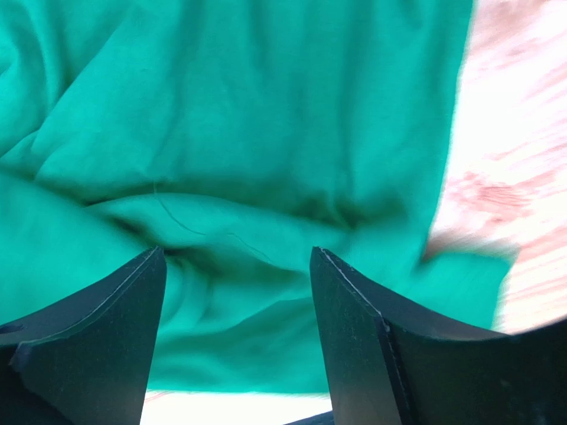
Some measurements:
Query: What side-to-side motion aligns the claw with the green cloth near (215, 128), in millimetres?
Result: Left 13 mm
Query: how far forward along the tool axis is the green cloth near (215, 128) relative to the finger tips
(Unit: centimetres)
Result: 9.7 cm
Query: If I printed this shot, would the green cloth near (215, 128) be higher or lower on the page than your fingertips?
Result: Higher
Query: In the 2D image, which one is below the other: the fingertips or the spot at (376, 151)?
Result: The fingertips
